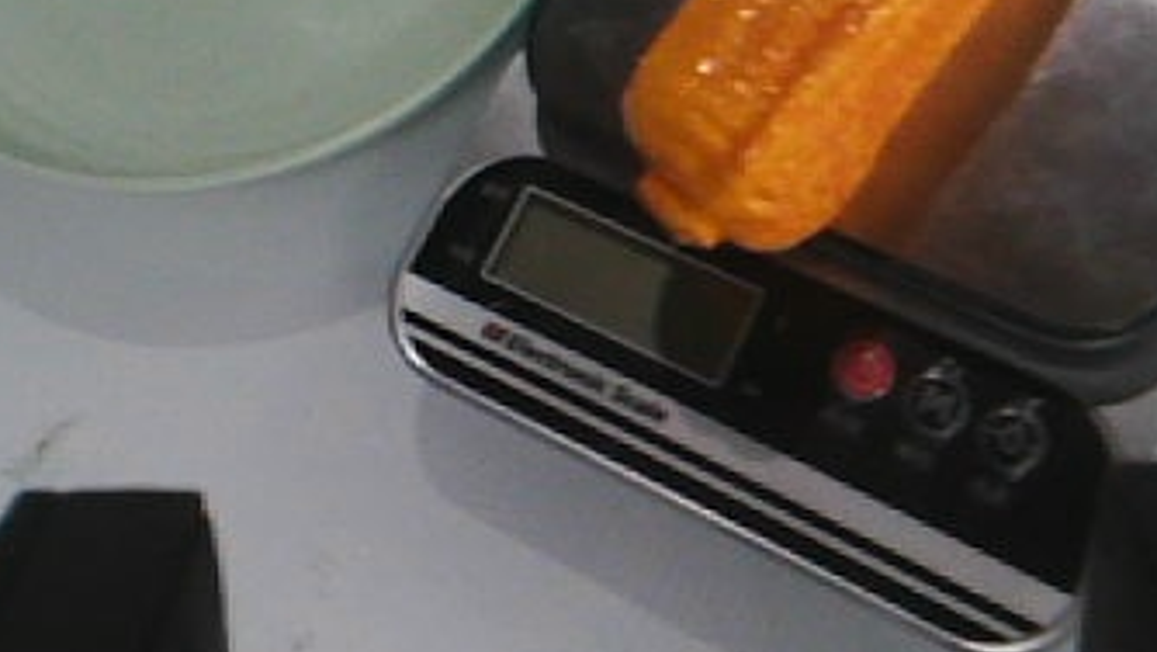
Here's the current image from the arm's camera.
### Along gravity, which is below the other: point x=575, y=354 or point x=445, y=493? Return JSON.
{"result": "point x=445, y=493"}

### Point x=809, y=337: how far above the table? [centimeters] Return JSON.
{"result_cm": 2.3}

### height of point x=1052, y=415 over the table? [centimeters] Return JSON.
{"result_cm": 2.3}

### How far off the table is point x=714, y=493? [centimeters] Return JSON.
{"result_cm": 2.2}

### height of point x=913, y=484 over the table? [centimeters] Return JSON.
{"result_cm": 2.3}

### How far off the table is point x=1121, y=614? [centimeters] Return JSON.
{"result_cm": 22.1}

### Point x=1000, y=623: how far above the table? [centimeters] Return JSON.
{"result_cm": 2.3}

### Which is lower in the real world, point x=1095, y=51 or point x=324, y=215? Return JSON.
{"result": "point x=324, y=215"}

